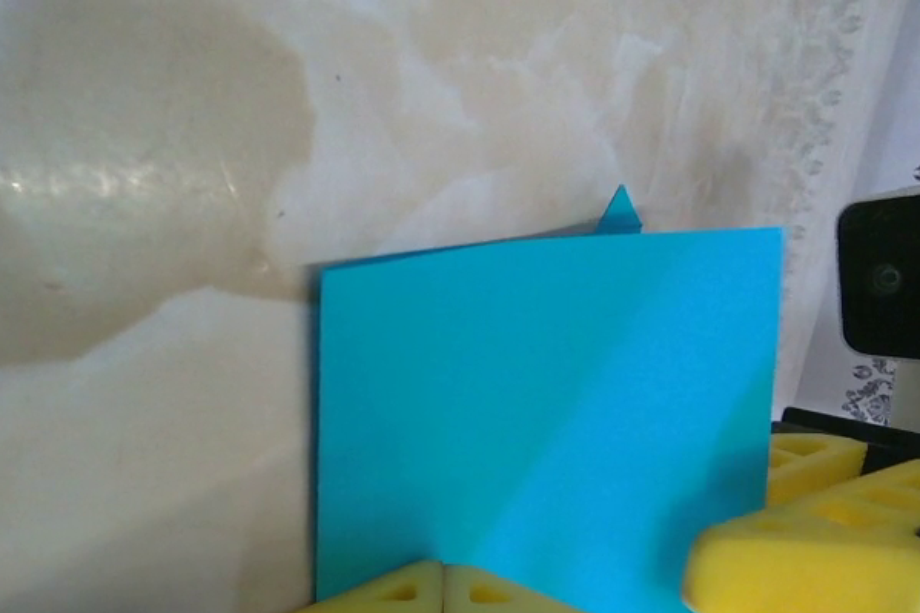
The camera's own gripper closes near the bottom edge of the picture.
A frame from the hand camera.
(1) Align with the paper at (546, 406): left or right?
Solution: right
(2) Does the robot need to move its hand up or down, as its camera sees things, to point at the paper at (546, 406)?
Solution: up
